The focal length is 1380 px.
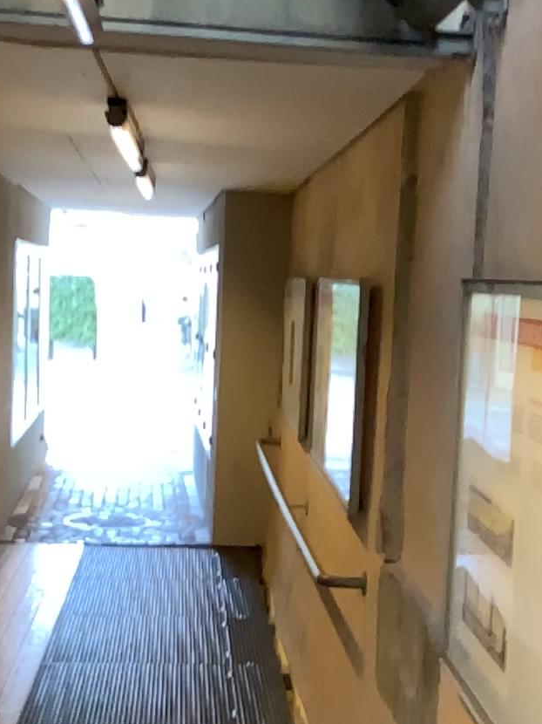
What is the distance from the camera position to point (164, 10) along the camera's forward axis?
12.4 feet

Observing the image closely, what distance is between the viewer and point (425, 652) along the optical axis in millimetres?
3941

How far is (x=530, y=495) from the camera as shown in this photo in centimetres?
245

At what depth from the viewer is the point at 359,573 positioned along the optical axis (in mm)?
4902

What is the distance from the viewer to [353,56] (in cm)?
383

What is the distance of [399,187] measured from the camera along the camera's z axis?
485 centimetres
